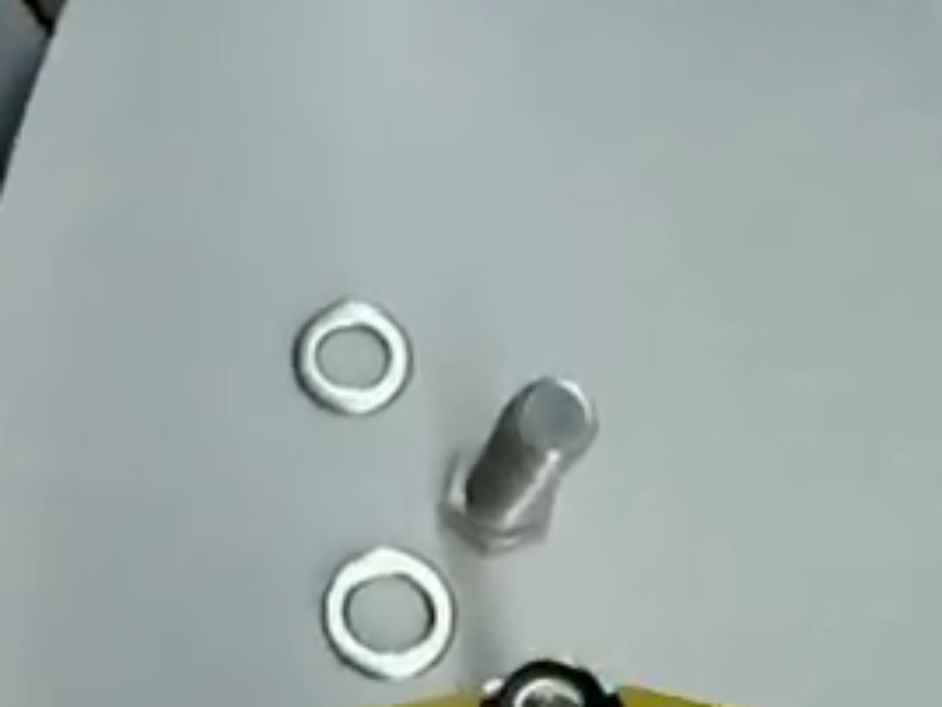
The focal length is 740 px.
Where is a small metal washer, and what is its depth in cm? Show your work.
Position in the image: (383, 561)
Edge pixels: (341, 568), (435, 662)
Span in pixels = sqrt((435 - 341)^2 + (662 - 568)^2) = 133 px
Physical span: about 3.6 cm
Distance = focal length * physical span / span in pixels = 740 * 3.6 / 133 = 20.0 cm
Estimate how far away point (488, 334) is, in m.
0.237
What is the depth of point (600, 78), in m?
0.306
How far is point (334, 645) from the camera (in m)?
0.185
